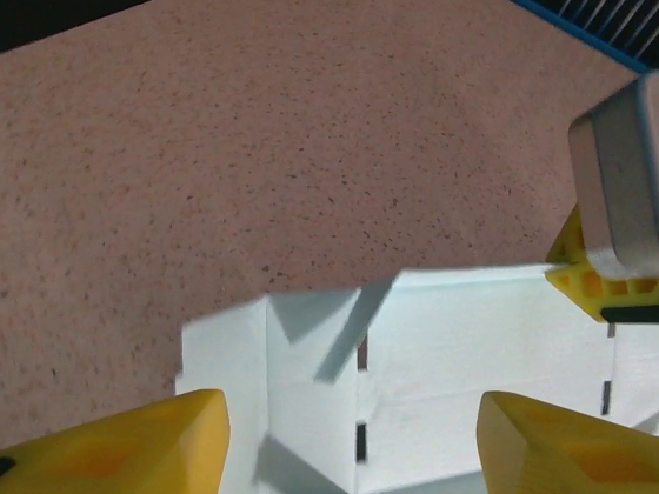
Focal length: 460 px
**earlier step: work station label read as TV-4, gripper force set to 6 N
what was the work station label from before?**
the work station label was TV-4.

**So is point x=477, y=217 further from the camera than 800 mm, would you say?**
No

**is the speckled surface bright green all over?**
no, it's pinkish brown

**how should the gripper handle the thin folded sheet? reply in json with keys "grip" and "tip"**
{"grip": "light pinch on a free edge", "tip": "move slowly so it doesn't crease or tear"}

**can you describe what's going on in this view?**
a white, folded sheet that looks like card or an opened box lies on a speckled pinkish-brown surface, with a few dark slots in it. two yellow gripper fingers poke in from the bottom, and a grey rounded thing with yellow parts is at the right edge. there's a bit of a blue-rimmed wire or slatted thing in the top right corner.

**Compute the depth difference, point x=279, y=228 minus point x=27, y=412.**
My estimate is 84 mm.

**If you stretched a string from point x=477, y=217 straight to the grey block at x=646, y=165, how long would it be?**
They're about 254 mm apart.

**Tell me the distance from the viewpoint to point x=6, y=200.**
Somewhere near 269 mm.

